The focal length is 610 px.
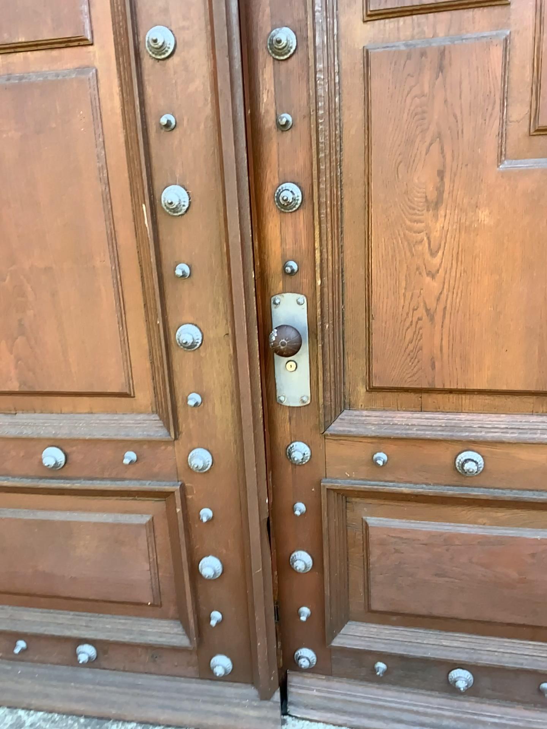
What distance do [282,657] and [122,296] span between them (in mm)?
1059

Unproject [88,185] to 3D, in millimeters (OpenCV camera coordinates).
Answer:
(-408, -380, 1346)

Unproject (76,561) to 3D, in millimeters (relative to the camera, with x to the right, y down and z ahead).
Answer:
(-522, 547, 1622)

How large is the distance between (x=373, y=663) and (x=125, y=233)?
1.25 metres

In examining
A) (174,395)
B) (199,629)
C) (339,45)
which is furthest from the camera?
(199,629)

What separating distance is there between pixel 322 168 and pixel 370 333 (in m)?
0.38

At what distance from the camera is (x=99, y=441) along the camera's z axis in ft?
4.93

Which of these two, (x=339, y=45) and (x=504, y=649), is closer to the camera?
(x=339, y=45)

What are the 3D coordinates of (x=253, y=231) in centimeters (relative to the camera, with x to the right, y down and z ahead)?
(-4, -28, 133)

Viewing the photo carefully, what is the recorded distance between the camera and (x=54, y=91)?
1.30 m

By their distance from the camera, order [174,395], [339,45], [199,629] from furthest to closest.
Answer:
[199,629] → [174,395] → [339,45]

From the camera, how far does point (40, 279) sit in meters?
1.42

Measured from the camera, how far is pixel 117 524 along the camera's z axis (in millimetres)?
1575

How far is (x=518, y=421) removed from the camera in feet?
4.39

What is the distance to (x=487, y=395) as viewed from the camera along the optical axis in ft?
4.44

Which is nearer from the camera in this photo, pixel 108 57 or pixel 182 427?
pixel 108 57

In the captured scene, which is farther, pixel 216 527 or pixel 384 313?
pixel 216 527

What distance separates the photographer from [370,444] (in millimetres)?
1431

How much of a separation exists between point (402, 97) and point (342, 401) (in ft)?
2.21

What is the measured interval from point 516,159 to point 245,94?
1.83 ft

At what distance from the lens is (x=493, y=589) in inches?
57.5

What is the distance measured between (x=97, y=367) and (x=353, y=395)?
618 millimetres

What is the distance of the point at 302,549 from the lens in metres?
1.55
